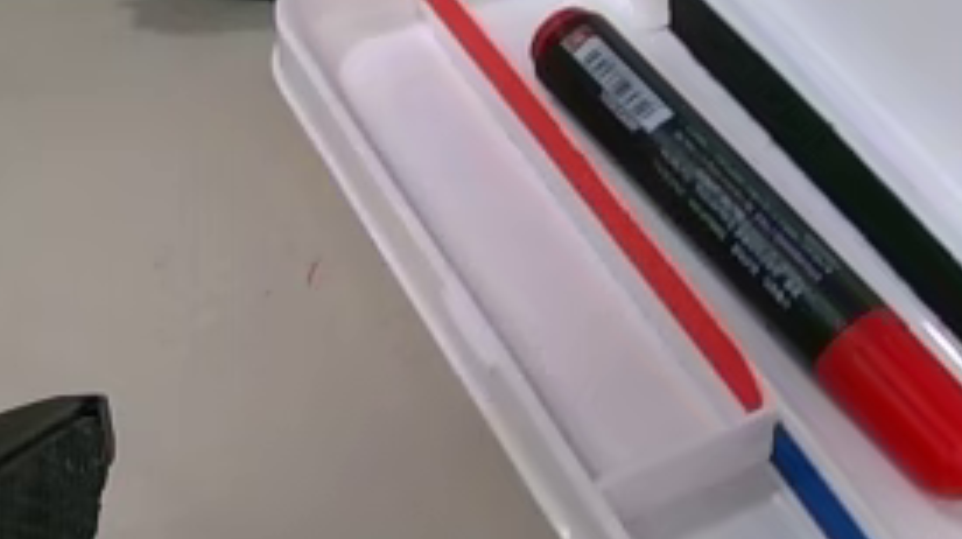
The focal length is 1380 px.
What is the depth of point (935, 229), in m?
0.243
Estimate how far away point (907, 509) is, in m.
0.223
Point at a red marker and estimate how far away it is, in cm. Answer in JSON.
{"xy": [865, 355], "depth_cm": 22.5}
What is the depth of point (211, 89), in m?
0.283
